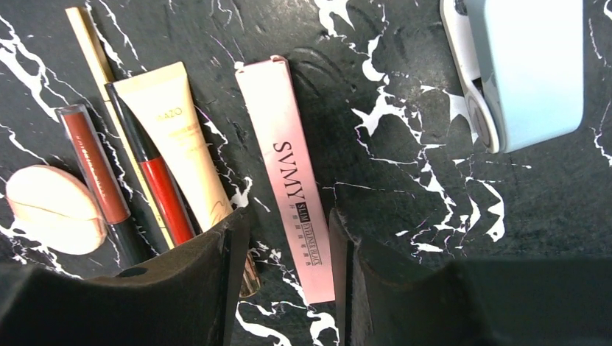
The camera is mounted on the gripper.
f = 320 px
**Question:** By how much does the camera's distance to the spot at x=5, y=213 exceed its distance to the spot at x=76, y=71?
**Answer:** The gap is 5.3 cm.

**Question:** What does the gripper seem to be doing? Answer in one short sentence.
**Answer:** It seems to be picking up or putting down a slim pink box among some makeup items.

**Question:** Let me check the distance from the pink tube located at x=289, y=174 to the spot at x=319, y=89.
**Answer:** Best guess: 4.0 cm.

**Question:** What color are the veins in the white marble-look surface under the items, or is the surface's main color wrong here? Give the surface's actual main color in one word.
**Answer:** Black

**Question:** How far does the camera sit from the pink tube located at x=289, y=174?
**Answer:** I'd say 14.3 cm.

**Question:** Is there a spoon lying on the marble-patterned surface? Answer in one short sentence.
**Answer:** No, there is no spoon on the surface.

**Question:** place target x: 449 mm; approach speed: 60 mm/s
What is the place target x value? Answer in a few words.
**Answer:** 449 mm

